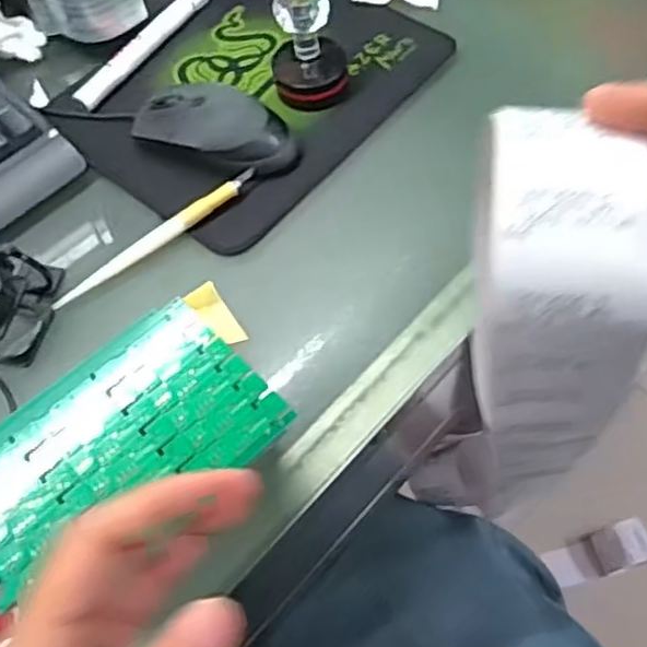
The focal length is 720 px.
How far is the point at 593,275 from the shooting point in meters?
0.235

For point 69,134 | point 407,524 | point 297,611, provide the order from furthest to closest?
point 407,524 > point 297,611 > point 69,134

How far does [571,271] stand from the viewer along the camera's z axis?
9.32 inches

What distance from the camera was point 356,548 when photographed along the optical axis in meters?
0.630

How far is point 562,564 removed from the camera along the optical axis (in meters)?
1.055

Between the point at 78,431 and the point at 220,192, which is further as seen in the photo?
the point at 220,192

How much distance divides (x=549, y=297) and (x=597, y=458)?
0.901m

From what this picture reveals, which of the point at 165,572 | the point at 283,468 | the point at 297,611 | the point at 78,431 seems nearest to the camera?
the point at 165,572

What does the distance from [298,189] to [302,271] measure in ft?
0.184

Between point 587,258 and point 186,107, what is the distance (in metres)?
0.330

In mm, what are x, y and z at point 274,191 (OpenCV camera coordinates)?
(-32, -88, 483)

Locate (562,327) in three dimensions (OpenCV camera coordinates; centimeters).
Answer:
(8.4, 0.1, 24.8)

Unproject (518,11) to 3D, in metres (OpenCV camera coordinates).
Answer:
(0.195, -0.310, 0.705)

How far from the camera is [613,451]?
1045 millimetres

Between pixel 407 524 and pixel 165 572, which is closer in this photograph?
pixel 165 572

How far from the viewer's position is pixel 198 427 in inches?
12.86

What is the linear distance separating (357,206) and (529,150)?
29.0 centimetres

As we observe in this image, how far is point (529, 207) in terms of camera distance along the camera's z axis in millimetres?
239

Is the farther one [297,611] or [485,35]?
[485,35]

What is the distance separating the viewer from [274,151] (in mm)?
478

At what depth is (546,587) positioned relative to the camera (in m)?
0.665

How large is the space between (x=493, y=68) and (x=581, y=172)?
0.545 metres
